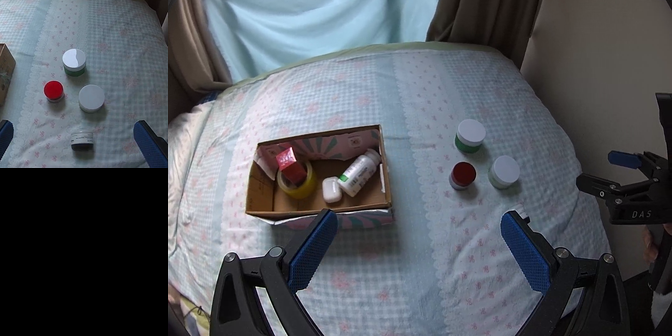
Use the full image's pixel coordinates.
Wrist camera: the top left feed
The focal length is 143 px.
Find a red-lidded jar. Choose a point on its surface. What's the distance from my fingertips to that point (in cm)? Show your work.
Where the fingertips would meet: pixel (74, 121), depth ~ 12.9 cm
Red-lidded jar: pixel (53, 91), depth ~ 38.0 cm
Ahead = object depth - fingertip depth = 38.0 - 12.9 = 25.1 cm
Right of the fingertips ~ -5.3 cm
Down from the fingertips ~ -1.2 cm
Total distance = sqrt(ahead**2 + right**2 + down**2) = sqrt(25.1**2 + (-5.3)**2 + (-1.2)**2) = 25.7 cm
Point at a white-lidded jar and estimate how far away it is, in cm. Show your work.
Location: (92, 98)
Edge pixels: (78, 98), (104, 98)
Size in pixels = 104 - 78 = 26 px
Real size ~ 6.8 cm
Distance = focal length * real size / size in pixels = 143 * 6.8 / 26 = 37.4 cm
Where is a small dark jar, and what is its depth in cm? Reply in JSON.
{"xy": [82, 140], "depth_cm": 30.7}
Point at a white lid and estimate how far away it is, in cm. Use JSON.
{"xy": [74, 62], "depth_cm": 39.7}
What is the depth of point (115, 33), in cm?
50.4
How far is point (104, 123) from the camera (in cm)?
36.9
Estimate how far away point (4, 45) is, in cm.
38.3
